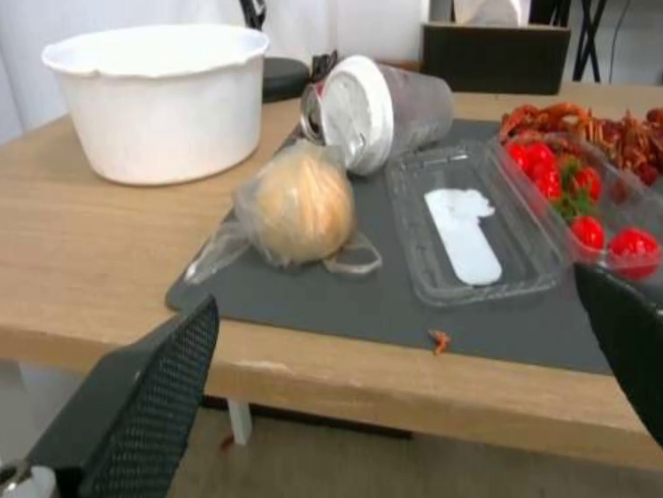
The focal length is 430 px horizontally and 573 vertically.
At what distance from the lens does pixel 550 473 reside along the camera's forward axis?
112.2cm

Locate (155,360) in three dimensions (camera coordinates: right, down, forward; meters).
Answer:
(-0.036, 0.017, 0.091)

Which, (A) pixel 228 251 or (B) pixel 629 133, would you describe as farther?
(B) pixel 629 133

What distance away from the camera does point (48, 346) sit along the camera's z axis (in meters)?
0.30

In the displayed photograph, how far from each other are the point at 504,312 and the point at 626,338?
205 millimetres

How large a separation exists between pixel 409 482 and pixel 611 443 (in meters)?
0.96

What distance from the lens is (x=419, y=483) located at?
1.11 meters

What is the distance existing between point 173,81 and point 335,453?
0.95 m

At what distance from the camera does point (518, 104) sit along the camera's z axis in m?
0.67

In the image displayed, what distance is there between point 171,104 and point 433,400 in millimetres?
313

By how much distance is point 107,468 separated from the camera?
7.4 centimetres

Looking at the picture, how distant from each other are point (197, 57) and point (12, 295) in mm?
343

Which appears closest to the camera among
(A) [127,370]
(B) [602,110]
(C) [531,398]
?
(A) [127,370]

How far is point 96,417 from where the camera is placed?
7.9 cm

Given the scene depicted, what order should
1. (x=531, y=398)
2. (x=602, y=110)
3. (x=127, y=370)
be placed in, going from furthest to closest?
(x=602, y=110)
(x=531, y=398)
(x=127, y=370)

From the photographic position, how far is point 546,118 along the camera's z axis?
1.646 feet

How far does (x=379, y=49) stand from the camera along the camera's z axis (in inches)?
31.39

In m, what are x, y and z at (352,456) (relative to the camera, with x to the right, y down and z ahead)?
(0.059, 0.422, 1.169)

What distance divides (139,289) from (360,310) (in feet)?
0.54

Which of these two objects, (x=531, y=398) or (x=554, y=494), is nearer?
(x=531, y=398)

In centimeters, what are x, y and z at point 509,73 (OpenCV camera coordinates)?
(29.3, -21.7, 70.0)

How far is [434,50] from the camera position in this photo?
0.70 meters

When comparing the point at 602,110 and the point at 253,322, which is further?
the point at 602,110
